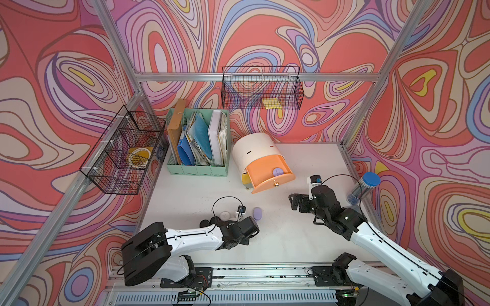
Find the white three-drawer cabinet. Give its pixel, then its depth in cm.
(247, 149), 92.1 cm
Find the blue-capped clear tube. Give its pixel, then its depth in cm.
(369, 181), 80.5 cm
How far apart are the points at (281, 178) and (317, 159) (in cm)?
48.5
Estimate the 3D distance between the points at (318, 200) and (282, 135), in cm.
68.2
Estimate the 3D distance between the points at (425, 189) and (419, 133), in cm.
21.1
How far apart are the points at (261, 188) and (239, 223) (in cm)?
17.9
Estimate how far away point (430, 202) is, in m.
0.684
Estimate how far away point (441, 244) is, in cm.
64.5
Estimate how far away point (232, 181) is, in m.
1.049
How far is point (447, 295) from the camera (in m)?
0.384
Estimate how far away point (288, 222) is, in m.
0.906
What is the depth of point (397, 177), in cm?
83.1
